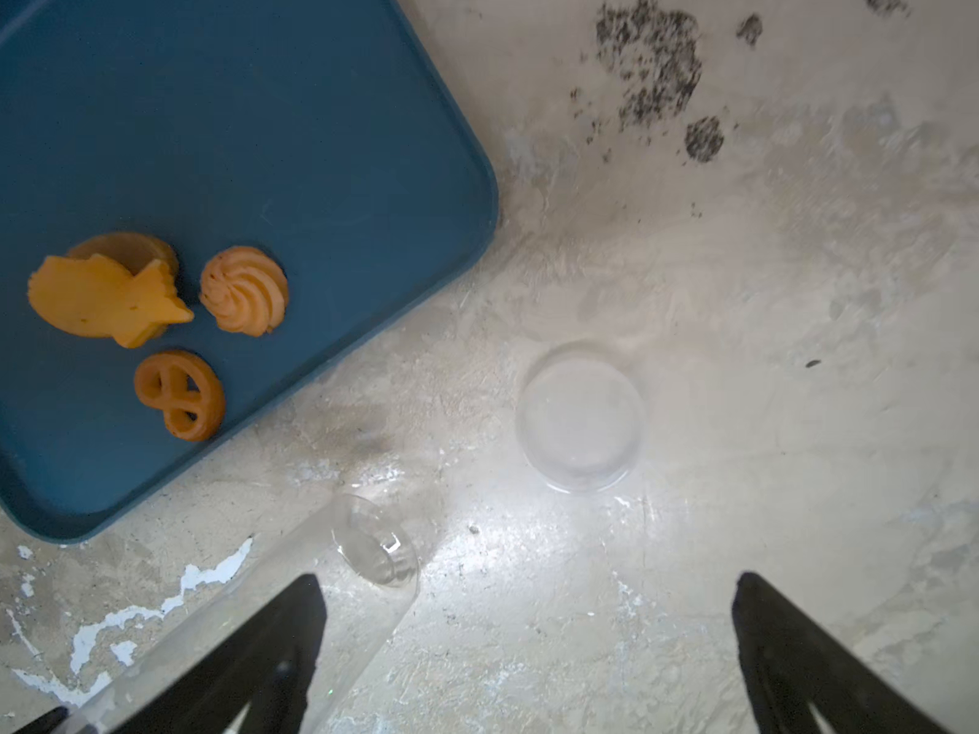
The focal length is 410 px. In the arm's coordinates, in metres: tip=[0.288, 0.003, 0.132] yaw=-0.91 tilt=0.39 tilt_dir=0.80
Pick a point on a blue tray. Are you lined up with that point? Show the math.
Blue tray: pixel (210, 124)
Going straight down, the gripper lands at: (540, 449)
Error right in the picture ≈ -0.164 m
Error up in the picture ≈ 0.151 m
Picture right, in the arm's axes = (cos(yaw), sin(yaw)) = (cos(-0.91), sin(-0.91)) = (0.614, -0.790)
Picture up, in the arm's axes = (-sin(yaw), cos(yaw)) = (0.790, 0.614)
Move = error right * picture right + error up * picture up = -0.164 * (0.614, -0.790) + 0.151 * (0.790, 0.614) = (0.019, 0.222) m
New position = tip + move = (0.288, 0.003) + (0.019, 0.222) = (0.307, 0.225) m
Distance to move = sqrt(0.019^2 + 0.222^2) = 0.223 m
Lined up (within 0.02 m)? 0.223 >= 0.02, so no
